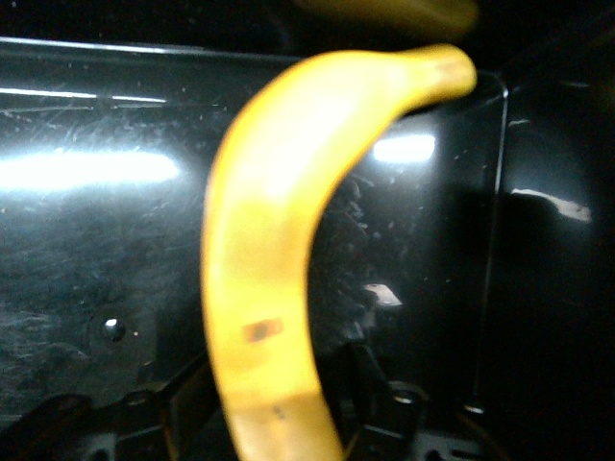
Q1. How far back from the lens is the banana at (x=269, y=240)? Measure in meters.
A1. It's about 0.105 meters away.

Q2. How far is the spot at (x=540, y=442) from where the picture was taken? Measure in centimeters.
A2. Close to 13.7 centimeters.

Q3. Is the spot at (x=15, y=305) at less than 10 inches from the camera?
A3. Yes.

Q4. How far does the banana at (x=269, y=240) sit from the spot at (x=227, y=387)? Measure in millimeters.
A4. About 44 millimeters, straight-line.

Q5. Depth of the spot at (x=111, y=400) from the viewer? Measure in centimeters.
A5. It's 15.0 centimeters away.

